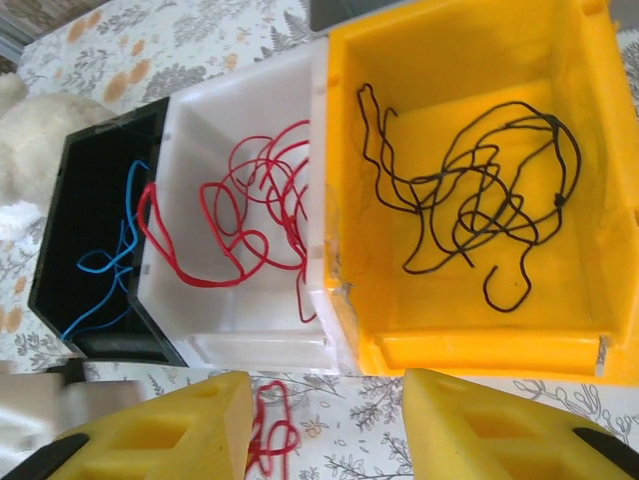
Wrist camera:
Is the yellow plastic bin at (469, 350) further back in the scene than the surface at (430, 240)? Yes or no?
no
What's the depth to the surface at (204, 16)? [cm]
about 41.1 centimeters
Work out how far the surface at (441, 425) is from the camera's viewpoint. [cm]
about 6.5 centimeters
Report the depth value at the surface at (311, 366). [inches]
about 8.2 inches
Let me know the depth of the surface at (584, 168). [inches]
about 6.8 inches
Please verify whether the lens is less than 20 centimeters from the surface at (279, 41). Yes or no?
no
